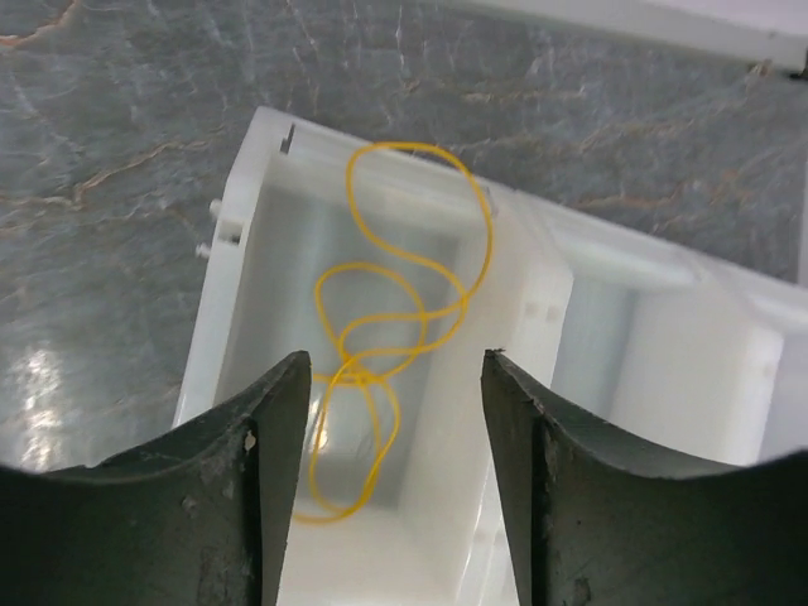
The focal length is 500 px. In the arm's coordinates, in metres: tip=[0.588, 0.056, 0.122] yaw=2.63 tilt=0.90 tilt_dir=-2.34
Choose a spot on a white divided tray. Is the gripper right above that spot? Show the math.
White divided tray: at (677, 344)
Where the gripper would land: (335, 337)
Error right in the image ≈ 0.171 m
Error up in the image ≈ -0.007 m
Image right, in the arm's axes = (cos(yaw), sin(yaw)) = (cos(2.63), sin(2.63)) = (-0.872, 0.490)
Image up, in the arm's axes = (-sin(yaw), cos(yaw)) = (-0.490, -0.872)
Move = error right × image right + error up × image up = 0.171 × (-0.872, 0.490) + (-0.007) × (-0.490, -0.872) = (-0.146, 0.090) m
Target = tip + move = (0.588, 0.056) + (-0.146, 0.090) = (0.442, 0.146) m
Distance to move = √((-0.146)² + 0.090²) = 0.172 m
Lined up (within 0.02 m)? 0.172 ≥ 0.02, so no
